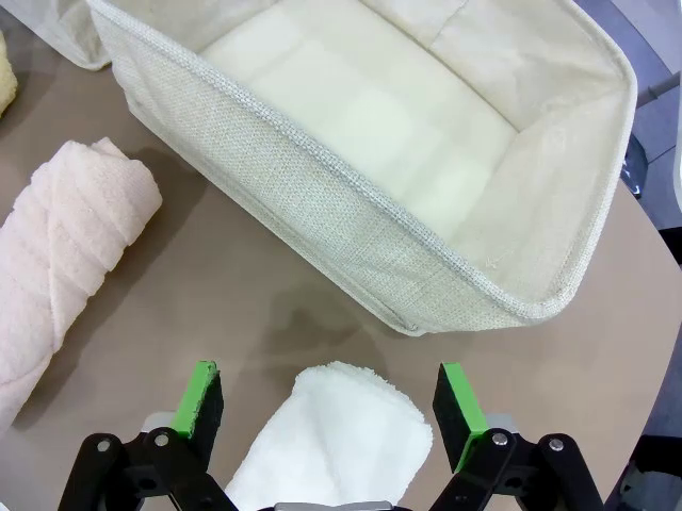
> How far is pixel column 384, row 479 from where the picture was taken? Measure in cm. Number only.
16.7
> Checking: how far is pixel column 285, row 342 from my camera right now? Measure in cm. Number only.
24.0
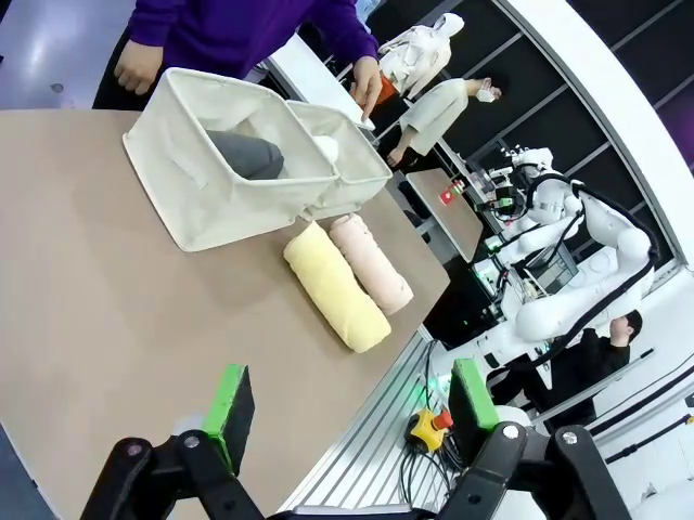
> How far is pixel column 165, row 89 from where the picture was taken? Measure in cm. Number only.
44.1
> Checking: how far is pixel column 316, row 179 from my camera right now? Measure in cm. Number only.
57.8
